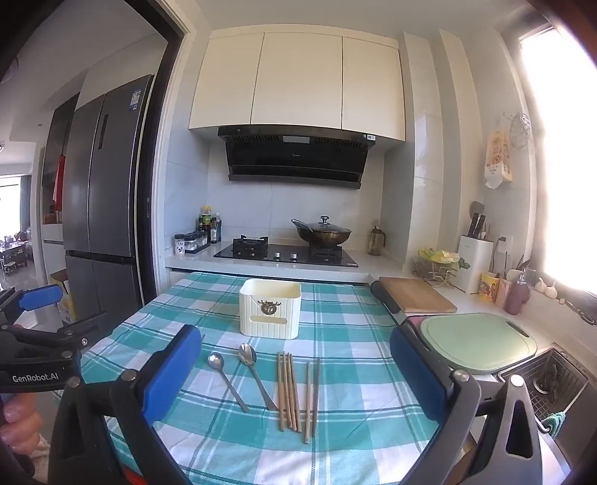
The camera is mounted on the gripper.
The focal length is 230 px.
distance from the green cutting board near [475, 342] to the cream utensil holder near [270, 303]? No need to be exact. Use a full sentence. The green cutting board near [475, 342] and the cream utensil holder near [270, 303] are 554 mm apart.
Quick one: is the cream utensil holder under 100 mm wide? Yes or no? No.
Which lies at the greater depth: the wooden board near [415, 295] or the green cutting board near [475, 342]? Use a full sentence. Seen from the camera, of the wooden board near [415, 295] and the green cutting board near [475, 342] the further one is the wooden board.
